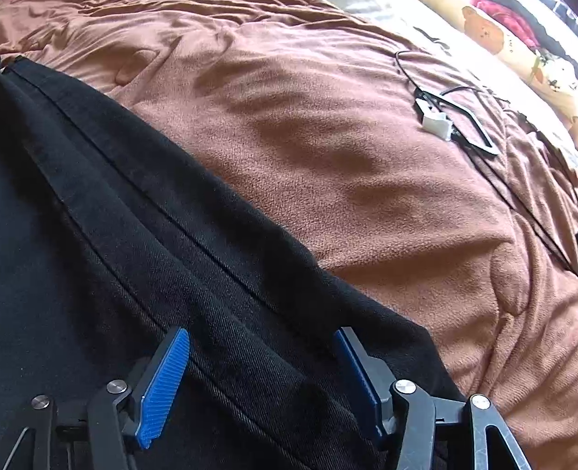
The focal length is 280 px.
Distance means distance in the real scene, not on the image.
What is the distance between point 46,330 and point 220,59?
26.4cm

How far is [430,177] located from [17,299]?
286 millimetres

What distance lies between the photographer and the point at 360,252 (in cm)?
16.6

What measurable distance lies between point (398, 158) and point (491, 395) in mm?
178

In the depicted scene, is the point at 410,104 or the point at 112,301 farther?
the point at 410,104

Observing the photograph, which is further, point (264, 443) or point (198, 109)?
point (198, 109)

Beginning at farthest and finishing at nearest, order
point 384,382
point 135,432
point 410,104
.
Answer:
point 410,104
point 384,382
point 135,432

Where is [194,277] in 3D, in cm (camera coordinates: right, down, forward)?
(-4.6, 2.0, 13.6)

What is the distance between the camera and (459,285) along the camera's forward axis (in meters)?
0.16

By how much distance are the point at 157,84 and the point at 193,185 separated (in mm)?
135

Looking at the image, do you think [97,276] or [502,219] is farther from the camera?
[502,219]

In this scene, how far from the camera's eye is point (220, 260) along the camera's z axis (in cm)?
14.6

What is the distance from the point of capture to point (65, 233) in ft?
0.45

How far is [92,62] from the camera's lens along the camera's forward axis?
24.2cm

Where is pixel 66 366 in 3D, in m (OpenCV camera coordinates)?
(-0.113, 0.065, 0.105)

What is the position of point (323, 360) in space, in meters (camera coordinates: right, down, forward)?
(0.017, 0.059, 0.128)

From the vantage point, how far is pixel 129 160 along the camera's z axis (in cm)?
16.7

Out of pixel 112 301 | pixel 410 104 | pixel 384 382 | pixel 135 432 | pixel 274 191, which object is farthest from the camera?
pixel 410 104

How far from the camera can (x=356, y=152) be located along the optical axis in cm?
19.6

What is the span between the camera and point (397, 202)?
18.1 cm

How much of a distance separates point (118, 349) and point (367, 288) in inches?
5.39

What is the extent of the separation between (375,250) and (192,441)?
0.462ft

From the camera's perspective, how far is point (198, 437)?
0.334 feet
